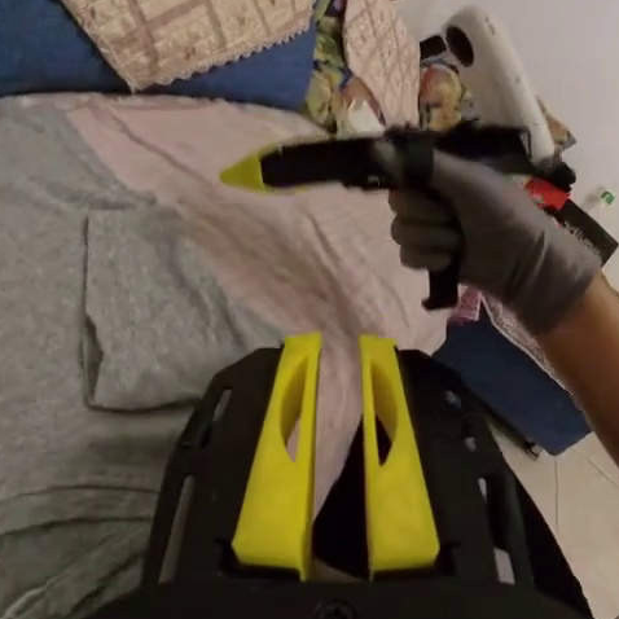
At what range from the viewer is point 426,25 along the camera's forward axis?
6.367ft

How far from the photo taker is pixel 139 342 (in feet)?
0.778

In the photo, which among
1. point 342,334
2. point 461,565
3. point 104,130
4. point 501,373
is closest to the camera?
point 461,565

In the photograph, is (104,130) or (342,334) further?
(104,130)

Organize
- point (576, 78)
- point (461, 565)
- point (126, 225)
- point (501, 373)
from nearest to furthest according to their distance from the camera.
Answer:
point (461, 565) < point (126, 225) < point (501, 373) < point (576, 78)

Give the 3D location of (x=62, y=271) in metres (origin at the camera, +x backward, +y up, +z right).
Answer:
(-0.250, 0.033, -0.193)

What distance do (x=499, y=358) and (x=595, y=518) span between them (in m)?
0.990

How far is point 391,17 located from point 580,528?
234.0 centimetres

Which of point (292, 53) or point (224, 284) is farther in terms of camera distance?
point (292, 53)

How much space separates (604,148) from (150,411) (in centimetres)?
265.2

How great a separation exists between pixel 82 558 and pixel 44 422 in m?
0.078

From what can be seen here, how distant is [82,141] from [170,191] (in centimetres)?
15.4

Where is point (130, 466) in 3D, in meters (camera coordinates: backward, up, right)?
(-0.179, -0.085, -0.102)

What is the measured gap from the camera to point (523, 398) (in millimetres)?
1242

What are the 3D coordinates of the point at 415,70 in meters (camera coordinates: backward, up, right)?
(-1.681, 1.297, 0.535)

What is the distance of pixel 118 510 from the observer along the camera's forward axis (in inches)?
6.27

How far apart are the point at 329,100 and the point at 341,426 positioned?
120.2cm

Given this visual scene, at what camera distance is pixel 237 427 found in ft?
0.280

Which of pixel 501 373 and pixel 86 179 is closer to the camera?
pixel 86 179

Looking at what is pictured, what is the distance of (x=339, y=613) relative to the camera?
0.147ft

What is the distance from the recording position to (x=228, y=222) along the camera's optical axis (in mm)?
421

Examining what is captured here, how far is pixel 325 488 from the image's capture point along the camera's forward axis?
0.934ft

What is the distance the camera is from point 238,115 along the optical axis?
0.786 metres
